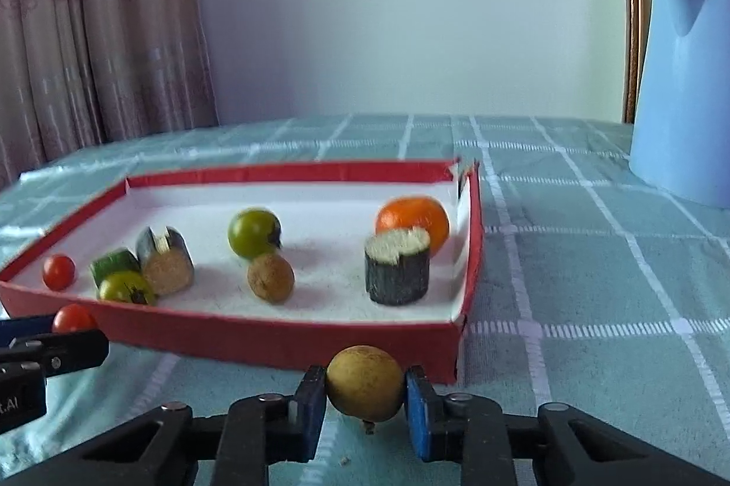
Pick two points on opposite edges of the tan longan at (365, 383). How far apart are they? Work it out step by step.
Physical size: about 2.4 cm
Edges: (345, 415), (387, 352)
Size in the image = sqrt((387 - 345)^2 + (415 - 352)^2) = 76 px
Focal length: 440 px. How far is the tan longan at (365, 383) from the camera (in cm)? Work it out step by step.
Depth = focal length * physical size / size in the image = 440 * 2.4 / 76 = 13.9 cm
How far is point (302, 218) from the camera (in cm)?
33.0
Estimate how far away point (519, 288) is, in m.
0.239
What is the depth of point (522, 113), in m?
0.985
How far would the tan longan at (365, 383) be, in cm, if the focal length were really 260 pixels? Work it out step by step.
Depth = focal length * physical size / size in the image = 260 * 2.4 / 76 = 8.2 cm
